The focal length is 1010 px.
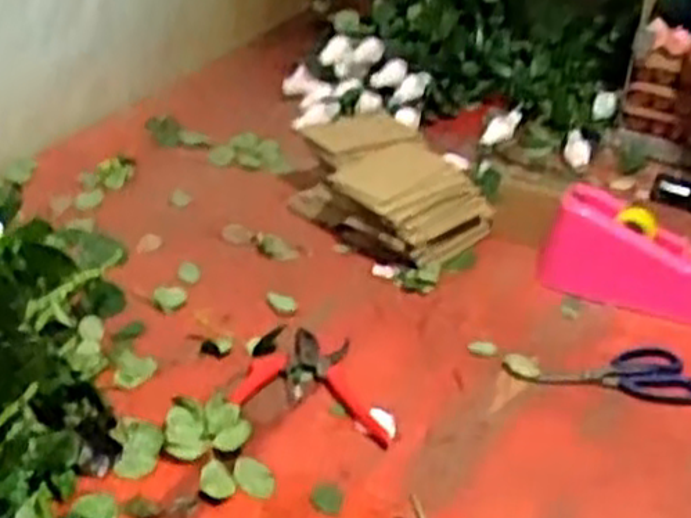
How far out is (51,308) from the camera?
2.709ft

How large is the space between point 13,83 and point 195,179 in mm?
258

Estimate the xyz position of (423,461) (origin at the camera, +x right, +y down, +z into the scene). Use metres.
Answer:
(0.071, 0.184, 0.905)

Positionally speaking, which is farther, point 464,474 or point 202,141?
point 202,141

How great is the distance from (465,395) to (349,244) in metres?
0.30

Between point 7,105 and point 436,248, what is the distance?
0.59 metres

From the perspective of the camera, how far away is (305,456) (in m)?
0.89

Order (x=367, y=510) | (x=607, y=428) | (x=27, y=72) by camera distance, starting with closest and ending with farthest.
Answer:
1. (x=367, y=510)
2. (x=607, y=428)
3. (x=27, y=72)

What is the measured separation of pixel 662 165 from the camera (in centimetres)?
154.8

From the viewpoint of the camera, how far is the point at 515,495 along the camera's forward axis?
0.88m

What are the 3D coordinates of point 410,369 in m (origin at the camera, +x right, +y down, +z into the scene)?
(0.066, 0.111, 1.010)

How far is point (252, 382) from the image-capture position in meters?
0.96

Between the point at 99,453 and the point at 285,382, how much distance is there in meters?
0.20

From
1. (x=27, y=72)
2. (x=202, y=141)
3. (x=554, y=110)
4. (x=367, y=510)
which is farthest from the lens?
(x=554, y=110)

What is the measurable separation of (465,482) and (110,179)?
65.8 centimetres

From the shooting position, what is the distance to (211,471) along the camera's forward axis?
0.85 metres

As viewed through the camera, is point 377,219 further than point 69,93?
No

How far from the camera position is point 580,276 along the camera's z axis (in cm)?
115.9

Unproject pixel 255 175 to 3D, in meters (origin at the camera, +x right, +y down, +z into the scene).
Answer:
(-0.121, -0.113, 1.381)

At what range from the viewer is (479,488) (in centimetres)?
87.8

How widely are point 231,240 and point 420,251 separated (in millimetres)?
228

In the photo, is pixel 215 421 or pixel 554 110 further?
pixel 554 110

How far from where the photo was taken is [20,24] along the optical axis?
1221 millimetres
